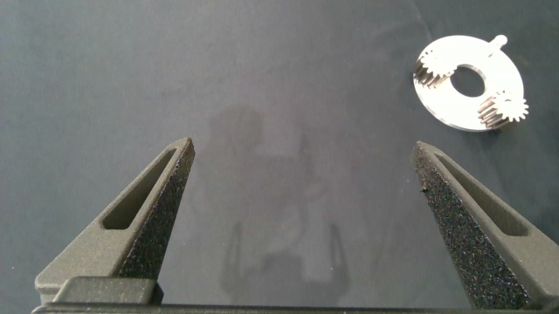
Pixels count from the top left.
**Question:** What's the distance between the bare pin near (500, 39) and point (300, 282), in centimeters? Tell me briefly.
**Answer:** I'd say 37.7 centimetres.

**Question:** From the camera, how far is the disc near (454, 109), in centimeters? Tell me briefly.
**Answer:** About 34.2 centimetres from the camera.

**Question:** What distance is the bare pin near (500, 39) from the camera at, in centimeters? Tell me briefly.
**Answer:** Maybe 34.8 centimetres.

**Question:** Tell me the distance between the camera and point (411, 33). (in centimeters) Tell me briefly.
**Answer:** Close to 37.6 centimetres.

**Question:** How far does the camera sit from point (452, 148), in centimeters? Tell me briefly.
**Answer:** It's about 33.2 centimetres away.

**Question:** From this vantage point, how far off is point (472, 96), in centimeters? Tell me briefly.
**Answer:** About 35.4 centimetres.

